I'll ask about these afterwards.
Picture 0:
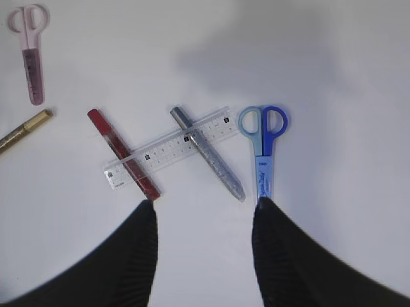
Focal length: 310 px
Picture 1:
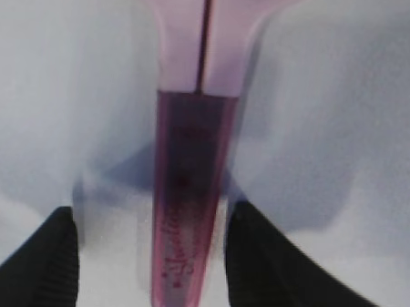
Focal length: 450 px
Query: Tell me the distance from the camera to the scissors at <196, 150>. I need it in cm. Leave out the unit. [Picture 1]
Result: 10.6
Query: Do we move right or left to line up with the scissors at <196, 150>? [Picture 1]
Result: right
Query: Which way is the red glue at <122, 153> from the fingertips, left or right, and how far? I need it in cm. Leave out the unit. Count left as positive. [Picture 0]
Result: 9.1
